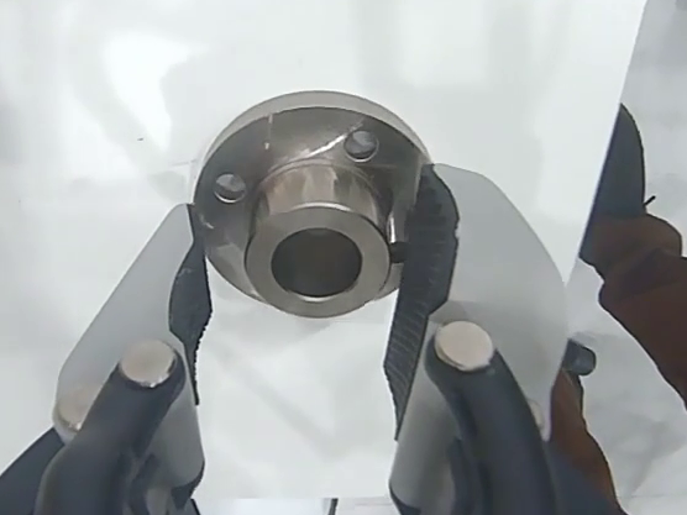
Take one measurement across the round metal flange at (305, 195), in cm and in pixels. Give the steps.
Real span ≈ 4.6 cm
Edge pixels: (279, 307), (330, 92)
Span in the image = √((330 - 279)² + (307 - 92)²) = 221 px
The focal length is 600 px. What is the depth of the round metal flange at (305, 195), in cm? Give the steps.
Depth = focal length × real span / span in the image = 600 × 4.6 / 221 = 12.5 cm
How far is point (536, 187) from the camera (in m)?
0.136
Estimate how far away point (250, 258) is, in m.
0.122
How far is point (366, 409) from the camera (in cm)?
18.1
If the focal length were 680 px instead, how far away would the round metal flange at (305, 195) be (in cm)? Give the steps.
Depth = focal length × real span / span in the image = 680 × 4.6 / 221 = 14.2 cm
